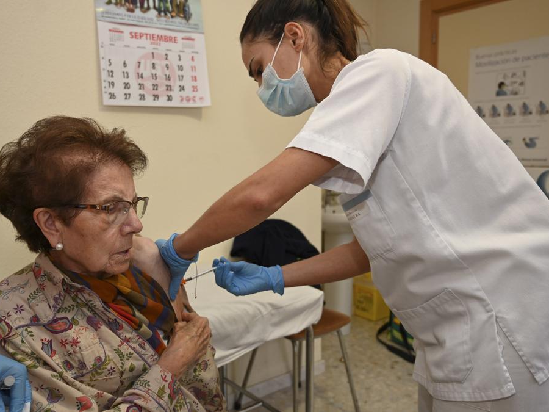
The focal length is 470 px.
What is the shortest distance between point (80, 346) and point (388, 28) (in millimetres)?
3557

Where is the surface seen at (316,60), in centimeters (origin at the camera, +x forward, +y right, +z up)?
(113, 10, 35)

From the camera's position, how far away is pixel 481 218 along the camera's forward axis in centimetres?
99

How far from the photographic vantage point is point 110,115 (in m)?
1.93

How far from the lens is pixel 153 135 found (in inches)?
80.7

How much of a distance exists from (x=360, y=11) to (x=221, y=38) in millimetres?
1975

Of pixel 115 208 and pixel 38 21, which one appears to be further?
pixel 38 21

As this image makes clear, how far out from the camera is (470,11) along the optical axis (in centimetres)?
331

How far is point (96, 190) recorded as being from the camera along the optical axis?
3.51ft

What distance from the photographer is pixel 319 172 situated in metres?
0.90

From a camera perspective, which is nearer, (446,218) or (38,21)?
(446,218)

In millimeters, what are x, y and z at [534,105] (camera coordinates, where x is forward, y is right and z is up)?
(3044, 1663, 640)

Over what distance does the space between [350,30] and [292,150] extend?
43cm

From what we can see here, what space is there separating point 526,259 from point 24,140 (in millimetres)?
1137

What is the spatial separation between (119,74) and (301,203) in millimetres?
1165

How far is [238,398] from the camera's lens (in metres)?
2.46

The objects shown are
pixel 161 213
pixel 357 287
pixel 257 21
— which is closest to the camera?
pixel 257 21

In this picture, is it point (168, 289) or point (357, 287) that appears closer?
point (168, 289)

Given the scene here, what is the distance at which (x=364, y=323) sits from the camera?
357 cm

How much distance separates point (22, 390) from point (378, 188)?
0.83 metres

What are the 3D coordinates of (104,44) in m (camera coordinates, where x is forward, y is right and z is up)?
(1.86, -0.69, 0.65)

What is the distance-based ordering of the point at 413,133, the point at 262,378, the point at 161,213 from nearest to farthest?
the point at 413,133
the point at 161,213
the point at 262,378

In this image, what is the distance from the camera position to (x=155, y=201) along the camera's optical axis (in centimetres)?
210
